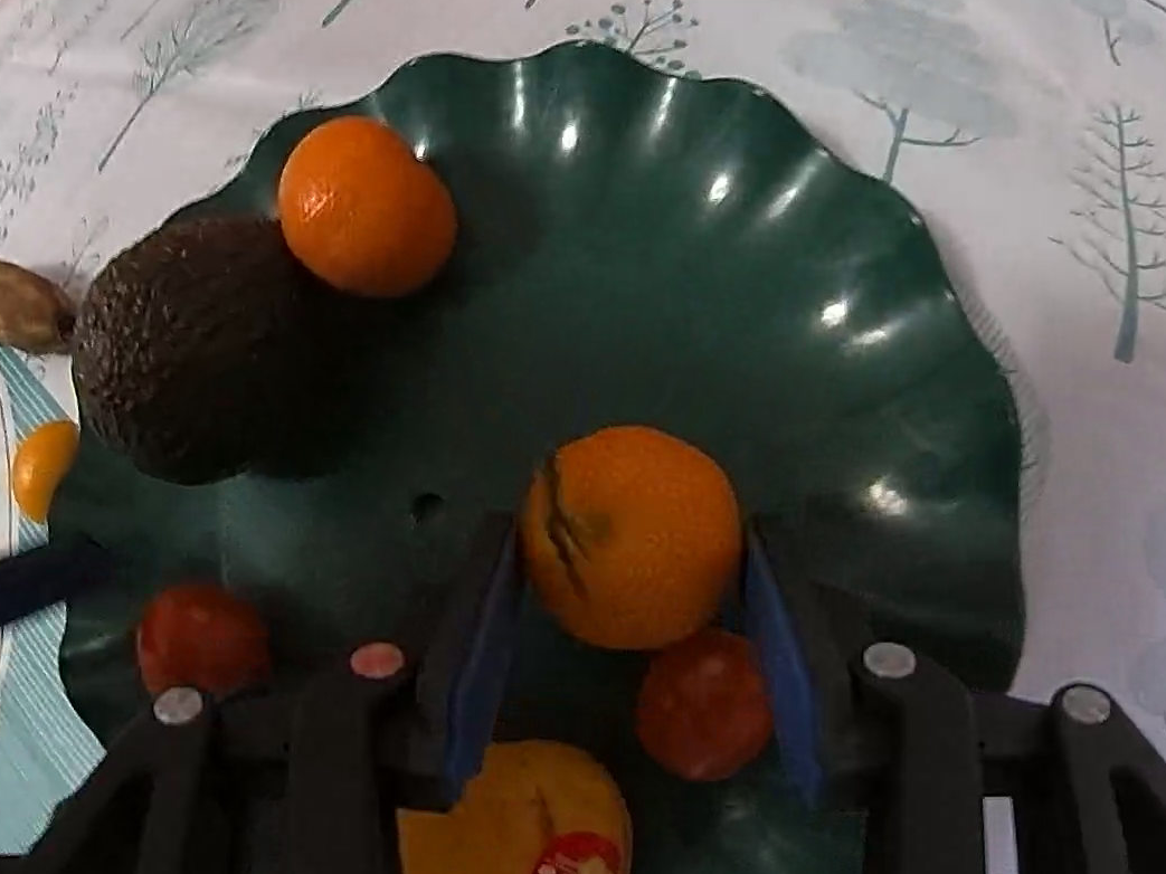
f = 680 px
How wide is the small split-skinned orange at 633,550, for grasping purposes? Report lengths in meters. It's about 0.038 meters across.
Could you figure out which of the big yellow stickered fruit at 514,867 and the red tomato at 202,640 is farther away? It would be the red tomato.
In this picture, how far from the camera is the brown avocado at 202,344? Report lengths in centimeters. About 12.0 centimeters.
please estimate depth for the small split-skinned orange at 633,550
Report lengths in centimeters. Looks like 10.5 centimeters.
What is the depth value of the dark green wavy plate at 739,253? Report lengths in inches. 6.0 inches, roughly.
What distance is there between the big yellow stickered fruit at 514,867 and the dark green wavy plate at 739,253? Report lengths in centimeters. 13.0 centimeters or so.
